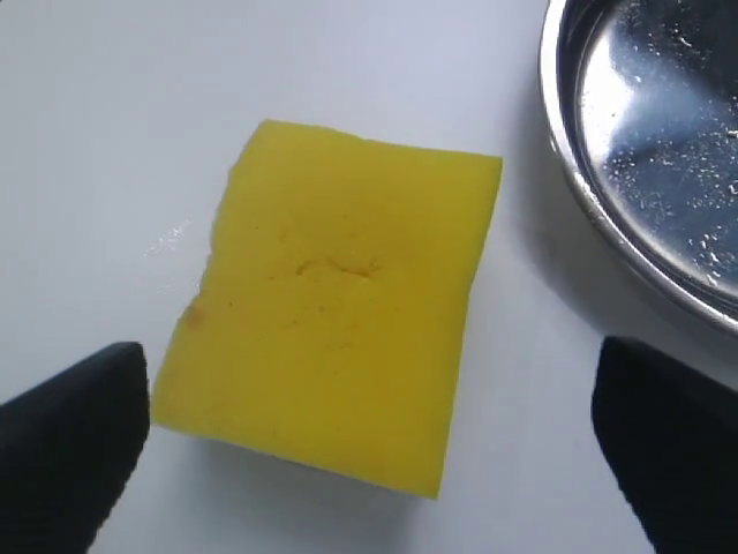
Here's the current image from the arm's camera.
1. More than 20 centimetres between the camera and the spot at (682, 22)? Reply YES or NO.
YES
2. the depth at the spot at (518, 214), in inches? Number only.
10.5
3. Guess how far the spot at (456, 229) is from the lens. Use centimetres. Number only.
20.4
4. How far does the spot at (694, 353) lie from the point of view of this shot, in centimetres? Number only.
24.8
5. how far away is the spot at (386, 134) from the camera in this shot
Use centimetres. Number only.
28.2
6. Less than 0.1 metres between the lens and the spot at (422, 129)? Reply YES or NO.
NO
